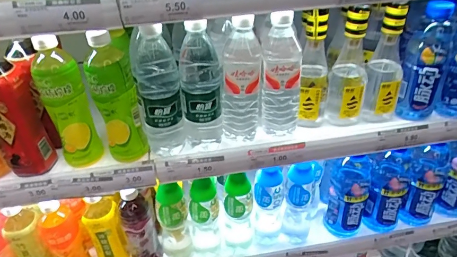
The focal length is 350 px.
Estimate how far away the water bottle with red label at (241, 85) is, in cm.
56.7
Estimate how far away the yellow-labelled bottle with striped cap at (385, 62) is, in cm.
62.0
